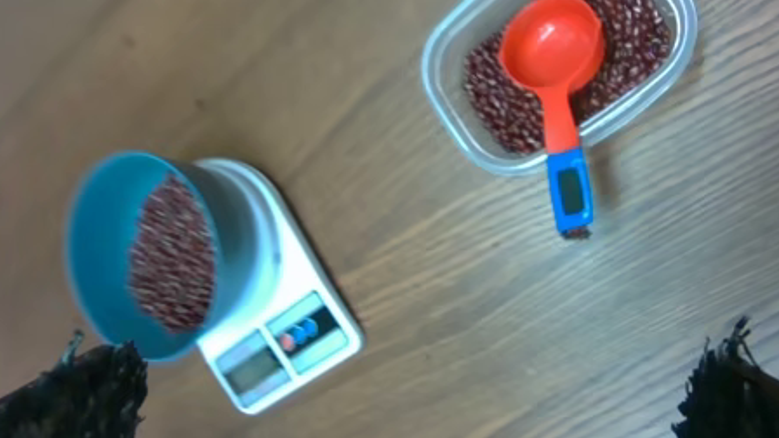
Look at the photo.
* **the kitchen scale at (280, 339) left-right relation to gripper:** left
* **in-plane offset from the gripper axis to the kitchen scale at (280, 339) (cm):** 12.5 to the left / 26.7 down
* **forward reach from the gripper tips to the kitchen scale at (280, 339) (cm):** 31.4
